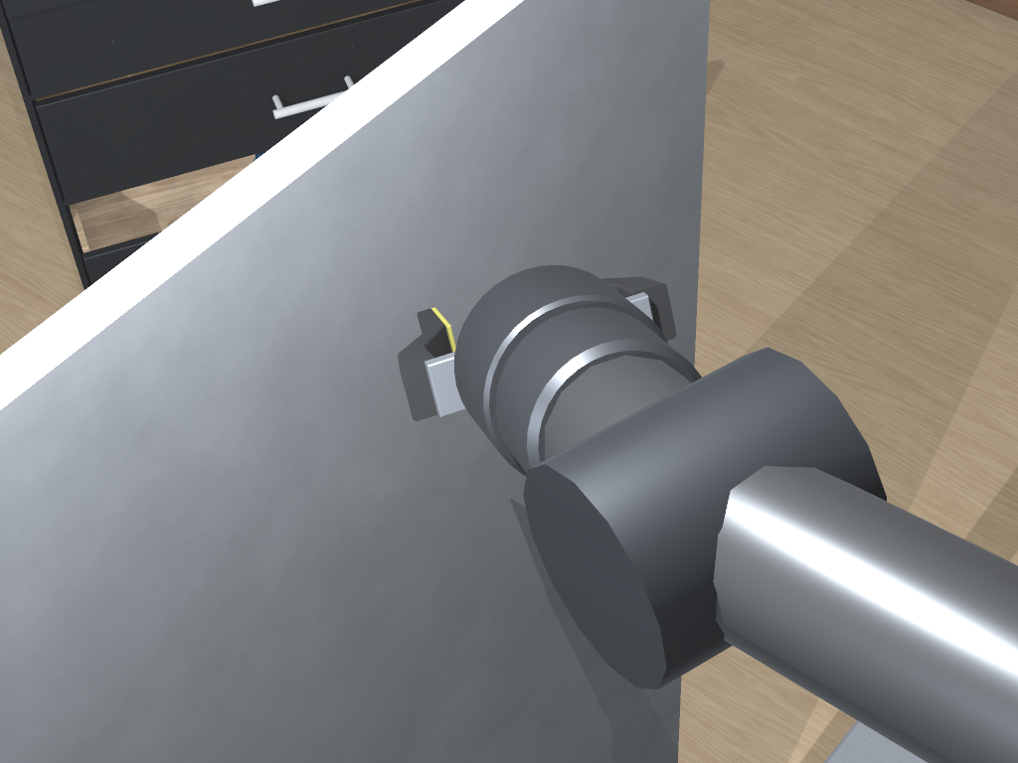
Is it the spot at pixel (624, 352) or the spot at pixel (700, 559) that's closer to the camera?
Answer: Pretty sure it's the spot at pixel (700, 559).
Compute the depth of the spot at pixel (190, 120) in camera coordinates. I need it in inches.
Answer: Close to 83.1 inches.
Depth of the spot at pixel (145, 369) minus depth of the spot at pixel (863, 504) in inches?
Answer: Around 6.6 inches deeper.
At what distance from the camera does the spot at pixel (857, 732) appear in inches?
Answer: It's 36.7 inches away.
